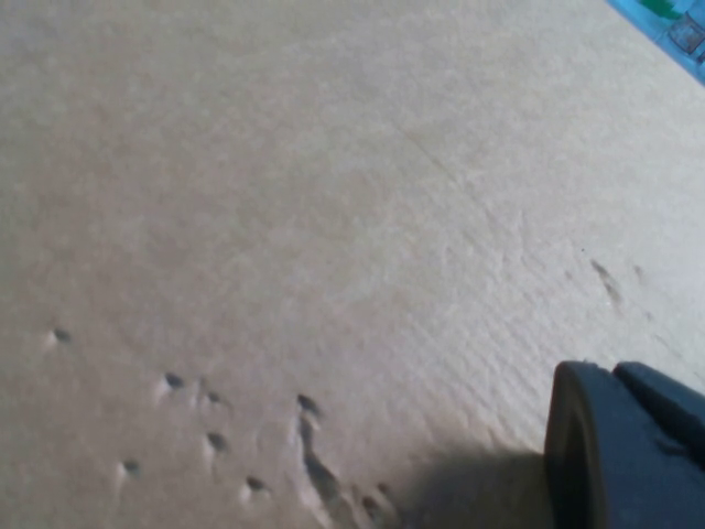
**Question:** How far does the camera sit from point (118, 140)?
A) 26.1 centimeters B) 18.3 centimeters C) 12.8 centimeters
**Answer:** C)

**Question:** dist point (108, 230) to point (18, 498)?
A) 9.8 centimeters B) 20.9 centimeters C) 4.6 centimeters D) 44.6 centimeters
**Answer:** C)

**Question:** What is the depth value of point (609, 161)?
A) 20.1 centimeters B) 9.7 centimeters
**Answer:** A)

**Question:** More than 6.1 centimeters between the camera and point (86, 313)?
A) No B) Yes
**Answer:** B)

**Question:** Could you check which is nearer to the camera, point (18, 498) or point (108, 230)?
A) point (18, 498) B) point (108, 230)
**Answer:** A)

